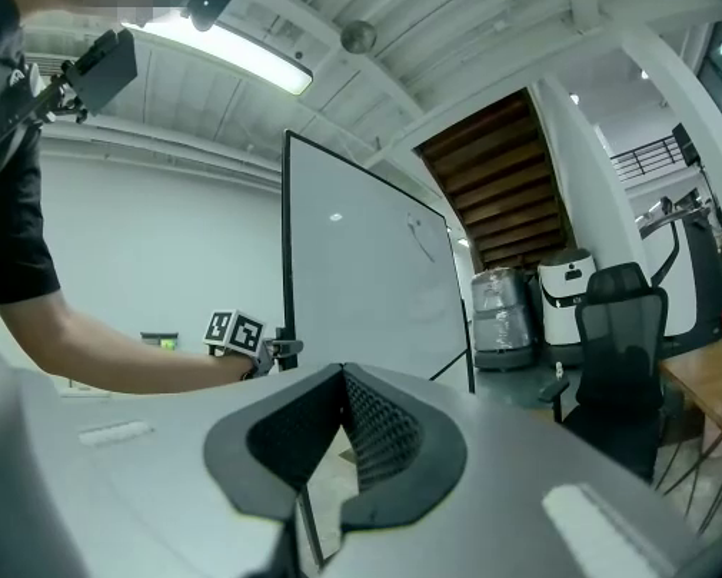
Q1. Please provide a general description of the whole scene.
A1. The photo shows an indoor space with a large whiteboard near the centre, and the dark jaws of a gripper in the foreground. On the left, a person's arm extends towards a cube bearing black and white markers. On the right are a mesh-backed chair, part of a wooden table, a white machine, an object wrapped in plastic and the underside of a wooden staircase.

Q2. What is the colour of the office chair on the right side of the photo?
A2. Black

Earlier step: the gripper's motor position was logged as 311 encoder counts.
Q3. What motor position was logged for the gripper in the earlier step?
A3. The logged motor position was 311 encoder counts.

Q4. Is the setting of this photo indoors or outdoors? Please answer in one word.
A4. Indoors

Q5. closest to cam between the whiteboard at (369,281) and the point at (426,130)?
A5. The whiteboard at (369,281).

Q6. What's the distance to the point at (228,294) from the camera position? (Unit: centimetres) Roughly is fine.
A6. 172 centimetres.

